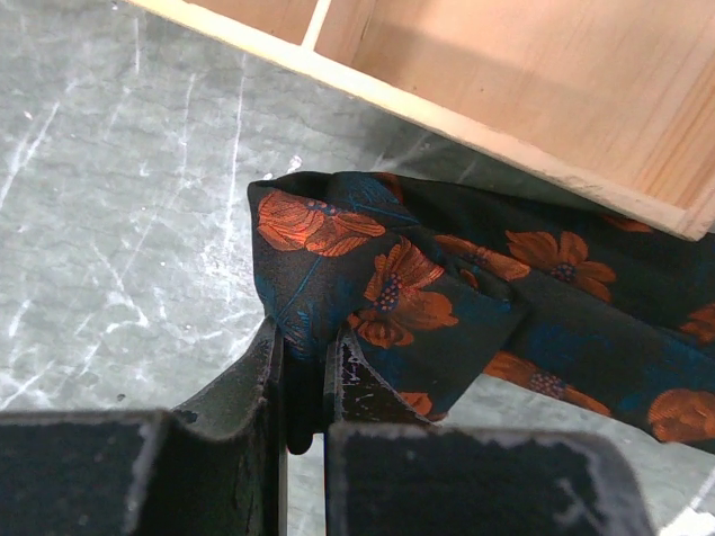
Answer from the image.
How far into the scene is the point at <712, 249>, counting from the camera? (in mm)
About 164 millimetres from the camera.
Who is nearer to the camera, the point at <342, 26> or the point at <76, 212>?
Pretty sure it's the point at <342, 26>.
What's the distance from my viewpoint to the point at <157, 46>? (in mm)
It's roughly 190 millimetres from the lens.
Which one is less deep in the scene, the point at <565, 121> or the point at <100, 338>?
That would be the point at <565, 121>.
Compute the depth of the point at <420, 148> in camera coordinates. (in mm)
181 millimetres from the camera.
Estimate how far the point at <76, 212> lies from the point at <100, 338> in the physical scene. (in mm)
It comes to 62 millimetres.
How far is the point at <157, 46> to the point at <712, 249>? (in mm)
~215 millimetres
